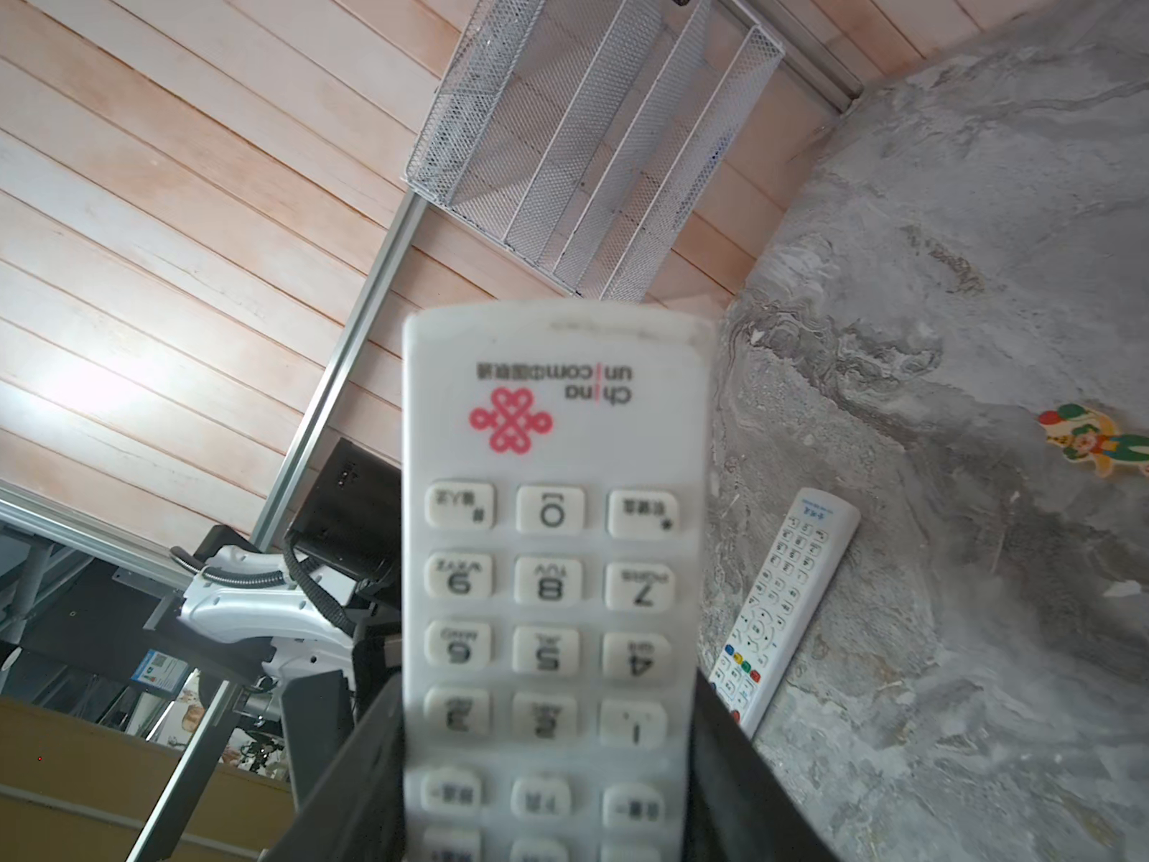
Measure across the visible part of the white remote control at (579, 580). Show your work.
Real size ~ 4.7 cm
Opposite edges: (402, 579), (700, 581)
Size in the image = sqrt((700 - 402)**2 + (581 - 579)**2) = 298 px
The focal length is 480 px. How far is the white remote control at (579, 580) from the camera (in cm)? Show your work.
Depth = focal length * real size / size in the image = 480 * 4.7 / 298 = 7.6 cm
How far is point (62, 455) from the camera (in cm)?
68.3
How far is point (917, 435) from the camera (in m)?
0.34
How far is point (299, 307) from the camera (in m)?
0.66
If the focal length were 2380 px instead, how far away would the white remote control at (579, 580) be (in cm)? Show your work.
Depth = focal length * real size / size in the image = 2380 * 4.7 / 298 = 37.5 cm
